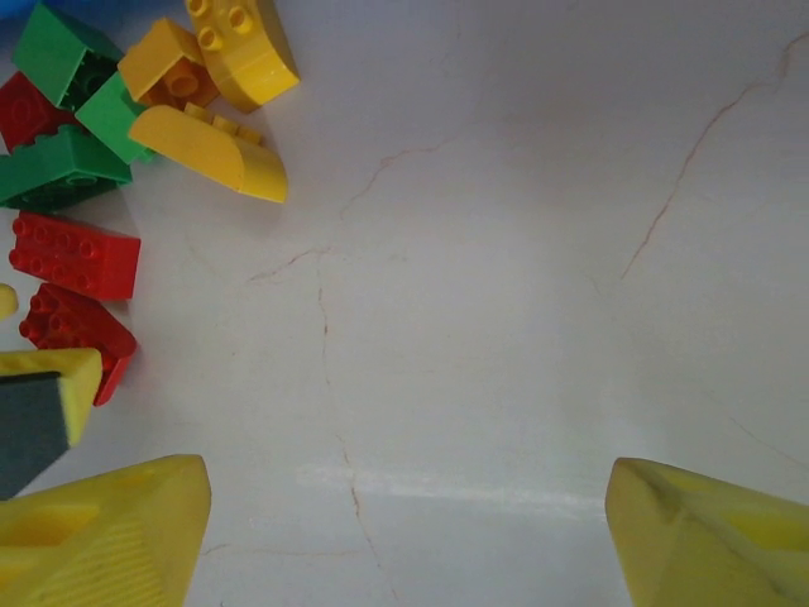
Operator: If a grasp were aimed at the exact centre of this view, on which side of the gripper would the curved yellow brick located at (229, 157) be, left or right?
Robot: left
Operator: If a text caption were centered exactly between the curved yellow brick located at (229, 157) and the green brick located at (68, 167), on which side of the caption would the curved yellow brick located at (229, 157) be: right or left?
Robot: right
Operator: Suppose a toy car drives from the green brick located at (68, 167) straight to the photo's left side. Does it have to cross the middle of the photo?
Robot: no
